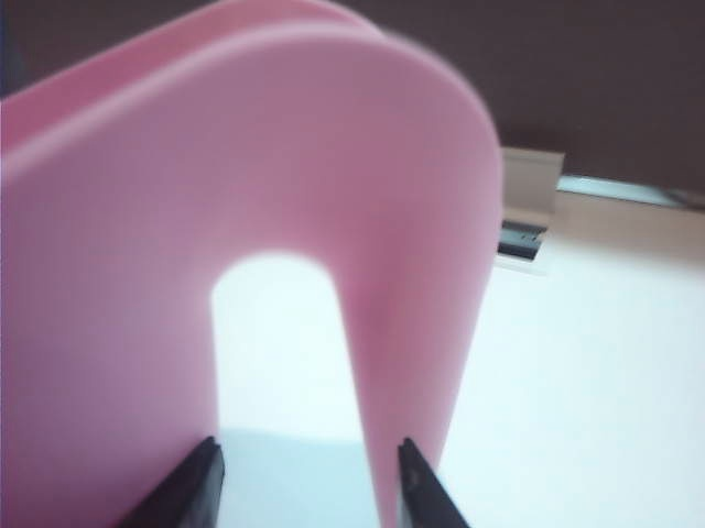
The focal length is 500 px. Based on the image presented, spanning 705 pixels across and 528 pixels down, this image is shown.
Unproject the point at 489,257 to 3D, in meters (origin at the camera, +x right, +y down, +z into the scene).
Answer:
(0.109, -0.004, 0.416)

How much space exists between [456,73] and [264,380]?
1.117 ft

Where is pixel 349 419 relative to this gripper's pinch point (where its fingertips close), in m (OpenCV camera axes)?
(0.004, 0.049, 0.178)

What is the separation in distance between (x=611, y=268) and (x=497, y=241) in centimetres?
8.9

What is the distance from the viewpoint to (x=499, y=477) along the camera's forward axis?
23.9 centimetres

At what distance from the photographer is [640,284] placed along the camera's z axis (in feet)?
1.188

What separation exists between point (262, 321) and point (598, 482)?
0.726 ft

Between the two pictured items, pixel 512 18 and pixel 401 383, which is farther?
pixel 512 18

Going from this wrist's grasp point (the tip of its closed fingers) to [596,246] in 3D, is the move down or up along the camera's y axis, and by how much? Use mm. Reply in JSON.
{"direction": "up", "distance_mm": 50}

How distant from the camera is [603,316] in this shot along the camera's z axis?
0.335m

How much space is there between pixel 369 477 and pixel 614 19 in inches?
15.33

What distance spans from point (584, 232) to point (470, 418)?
23.4cm

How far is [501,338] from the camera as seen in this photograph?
0.322 meters

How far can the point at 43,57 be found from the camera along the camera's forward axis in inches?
29.52

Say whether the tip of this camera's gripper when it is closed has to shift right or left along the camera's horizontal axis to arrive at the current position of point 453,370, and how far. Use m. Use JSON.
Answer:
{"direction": "right", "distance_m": 0.066}

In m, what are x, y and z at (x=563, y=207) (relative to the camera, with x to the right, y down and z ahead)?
(0.191, -0.051, 0.469)

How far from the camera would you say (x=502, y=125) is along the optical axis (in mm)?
484

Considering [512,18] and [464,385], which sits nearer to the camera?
[464,385]

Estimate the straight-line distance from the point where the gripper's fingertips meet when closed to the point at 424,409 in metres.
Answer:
0.193

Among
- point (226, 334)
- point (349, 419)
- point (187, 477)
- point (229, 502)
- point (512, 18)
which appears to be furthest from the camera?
point (512, 18)

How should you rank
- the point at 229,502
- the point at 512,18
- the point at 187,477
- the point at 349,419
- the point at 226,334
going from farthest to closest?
the point at 512,18, the point at 226,334, the point at 349,419, the point at 229,502, the point at 187,477

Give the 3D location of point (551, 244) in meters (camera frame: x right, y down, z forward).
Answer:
(0.158, -0.015, 0.413)

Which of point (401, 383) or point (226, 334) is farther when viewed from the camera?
point (226, 334)

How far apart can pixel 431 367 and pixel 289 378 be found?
86 millimetres

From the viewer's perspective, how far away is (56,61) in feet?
2.432

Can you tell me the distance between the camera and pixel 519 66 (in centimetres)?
45.1

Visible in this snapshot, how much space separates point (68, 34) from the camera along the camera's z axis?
701mm
